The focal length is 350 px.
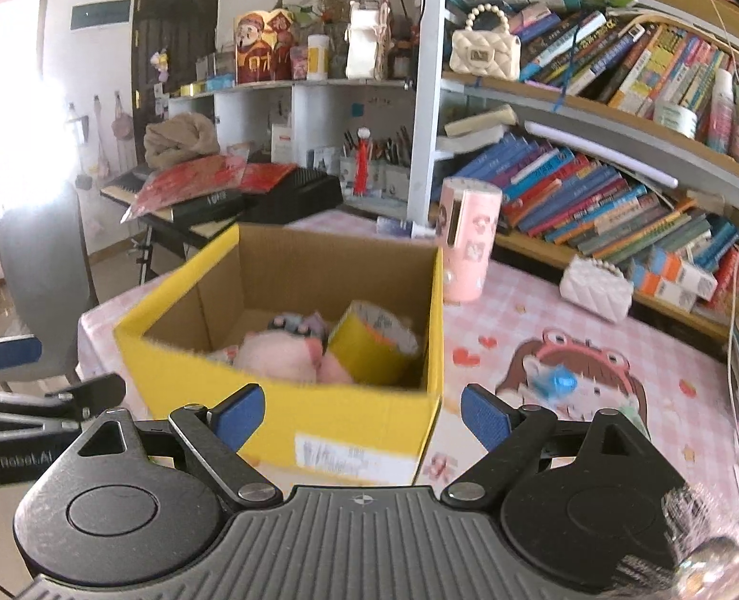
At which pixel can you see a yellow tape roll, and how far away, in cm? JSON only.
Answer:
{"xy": [369, 344], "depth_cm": 30.4}

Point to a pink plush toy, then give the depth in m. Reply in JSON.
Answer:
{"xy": [278, 356], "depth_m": 0.275}

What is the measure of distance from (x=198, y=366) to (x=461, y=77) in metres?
0.61

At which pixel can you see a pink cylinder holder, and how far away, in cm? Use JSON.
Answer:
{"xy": [467, 239], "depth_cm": 44.3}

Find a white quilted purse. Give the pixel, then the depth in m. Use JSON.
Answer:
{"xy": [595, 287], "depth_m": 0.469}

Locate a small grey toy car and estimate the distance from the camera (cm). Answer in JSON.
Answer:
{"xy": [297, 324], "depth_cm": 35.9}

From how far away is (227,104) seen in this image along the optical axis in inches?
40.04

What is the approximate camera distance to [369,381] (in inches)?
12.23

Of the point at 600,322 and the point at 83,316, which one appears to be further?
the point at 600,322

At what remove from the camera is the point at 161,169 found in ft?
3.10

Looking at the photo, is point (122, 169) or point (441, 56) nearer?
point (441, 56)

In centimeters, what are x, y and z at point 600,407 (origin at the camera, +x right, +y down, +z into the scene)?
(26.4, 12.1, 33.1)

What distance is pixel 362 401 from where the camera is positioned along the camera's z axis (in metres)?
0.20

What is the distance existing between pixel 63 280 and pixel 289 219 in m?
0.83

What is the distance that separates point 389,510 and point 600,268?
0.62 m

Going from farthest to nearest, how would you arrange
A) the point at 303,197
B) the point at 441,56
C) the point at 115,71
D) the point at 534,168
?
1. the point at 115,71
2. the point at 303,197
3. the point at 534,168
4. the point at 441,56

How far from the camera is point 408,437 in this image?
21.1 cm

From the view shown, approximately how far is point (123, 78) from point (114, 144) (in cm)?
49.2

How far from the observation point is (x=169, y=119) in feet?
3.28

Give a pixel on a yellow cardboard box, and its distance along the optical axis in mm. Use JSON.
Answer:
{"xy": [288, 416], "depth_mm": 219}

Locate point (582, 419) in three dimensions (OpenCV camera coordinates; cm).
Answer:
(23.1, 12.7, 31.8)

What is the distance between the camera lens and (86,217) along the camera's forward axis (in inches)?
72.88

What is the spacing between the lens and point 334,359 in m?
0.31
